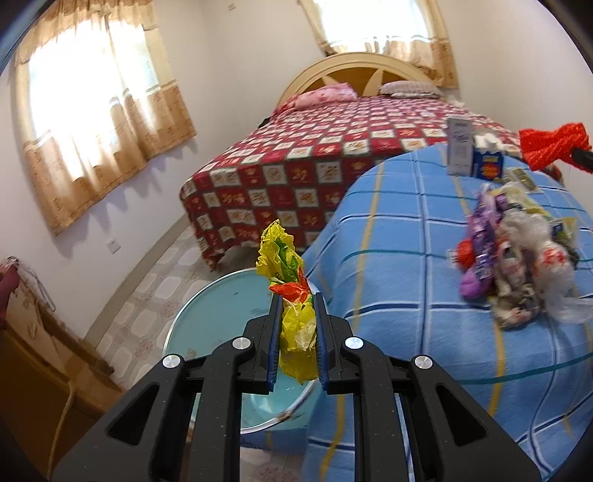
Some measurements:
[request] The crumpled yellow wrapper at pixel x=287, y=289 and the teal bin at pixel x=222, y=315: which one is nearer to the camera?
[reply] crumpled yellow wrapper
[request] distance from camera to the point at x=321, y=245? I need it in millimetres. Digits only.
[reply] 425
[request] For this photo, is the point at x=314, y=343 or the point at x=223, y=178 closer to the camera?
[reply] point at x=314, y=343
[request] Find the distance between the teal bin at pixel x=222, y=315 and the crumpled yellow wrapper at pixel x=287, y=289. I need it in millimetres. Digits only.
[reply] 260
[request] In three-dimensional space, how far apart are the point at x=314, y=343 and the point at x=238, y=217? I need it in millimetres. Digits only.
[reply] 952
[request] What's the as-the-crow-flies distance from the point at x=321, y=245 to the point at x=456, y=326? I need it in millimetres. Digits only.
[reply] 289
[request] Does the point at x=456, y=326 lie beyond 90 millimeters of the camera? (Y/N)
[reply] Y.
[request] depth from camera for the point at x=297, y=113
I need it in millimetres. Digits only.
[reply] 1794
